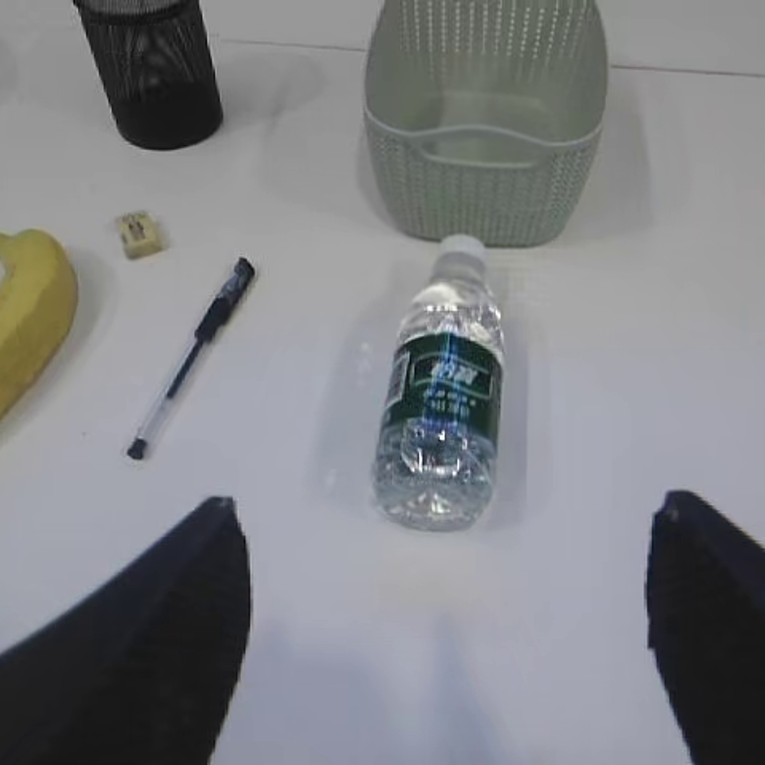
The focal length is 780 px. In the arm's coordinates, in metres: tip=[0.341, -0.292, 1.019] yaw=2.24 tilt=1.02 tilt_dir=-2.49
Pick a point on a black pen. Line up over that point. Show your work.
Black pen: pixel (217, 314)
Going straight down, the gripper lands at: (419, 753)
Offset right in the picture: about -0.122 m
Offset up in the picture: about 0.241 m
Picture right, in the arm's axes = (cos(yaw), sin(yaw)) = (cos(2.24), sin(2.24)) = (-0.620, 0.784)
Picture up, in the arm's axes = (-sin(yaw), cos(yaw)) = (-0.784, -0.620)
Move = offset right * picture right + offset up * picture up = -0.122 * (-0.620, 0.784) + 0.241 * (-0.784, -0.620) = (-0.113, -0.245) m
Goal = tip + move = (0.341, -0.292) + (-0.113, -0.245) = (0.228, -0.537) m
Distance to move = sqrt((-0.113)^2 + (-0.245)^2) = 0.270 m
Already lined up (within 0.02 m)? 0.270 >= 0.02, so no
